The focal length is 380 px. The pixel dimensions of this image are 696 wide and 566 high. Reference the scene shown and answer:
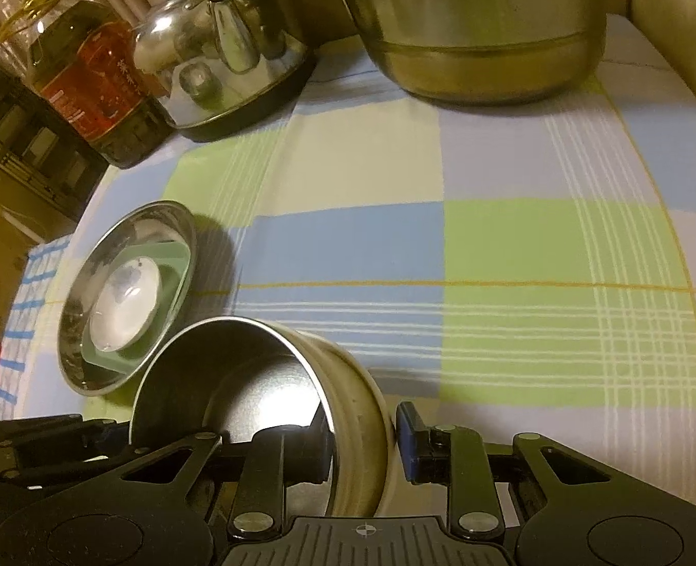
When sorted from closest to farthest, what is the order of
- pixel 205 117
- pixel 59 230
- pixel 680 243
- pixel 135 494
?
pixel 135 494 → pixel 680 243 → pixel 205 117 → pixel 59 230

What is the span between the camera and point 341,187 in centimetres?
32.7

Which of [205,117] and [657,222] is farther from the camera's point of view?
[205,117]

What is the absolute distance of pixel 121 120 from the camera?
460 mm

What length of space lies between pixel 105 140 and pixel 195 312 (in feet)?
1.232

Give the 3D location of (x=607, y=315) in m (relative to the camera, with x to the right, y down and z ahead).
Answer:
(0.159, 0.017, 0.196)

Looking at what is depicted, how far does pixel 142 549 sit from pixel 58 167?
248.0cm

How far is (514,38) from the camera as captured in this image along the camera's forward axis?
23.5cm

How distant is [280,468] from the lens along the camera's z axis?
2.97 inches

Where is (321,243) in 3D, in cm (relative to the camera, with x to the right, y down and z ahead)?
(-2.1, -3.1, 30.3)

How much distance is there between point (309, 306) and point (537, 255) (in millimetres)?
163

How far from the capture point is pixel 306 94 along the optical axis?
16.99 inches

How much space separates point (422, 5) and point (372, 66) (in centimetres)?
18.9

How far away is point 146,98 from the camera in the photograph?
471mm

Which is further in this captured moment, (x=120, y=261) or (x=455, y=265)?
(x=120, y=261)

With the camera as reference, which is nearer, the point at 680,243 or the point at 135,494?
the point at 135,494

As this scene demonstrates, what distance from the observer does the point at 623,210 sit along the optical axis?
0.223 metres

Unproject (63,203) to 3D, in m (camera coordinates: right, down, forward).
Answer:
(-1.613, -0.489, 1.712)

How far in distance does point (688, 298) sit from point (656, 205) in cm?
7.7

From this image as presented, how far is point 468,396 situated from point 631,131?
0.273 meters

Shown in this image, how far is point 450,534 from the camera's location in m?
0.052

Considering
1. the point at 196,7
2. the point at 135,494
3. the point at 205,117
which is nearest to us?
the point at 135,494

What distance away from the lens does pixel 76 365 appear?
1.047 ft
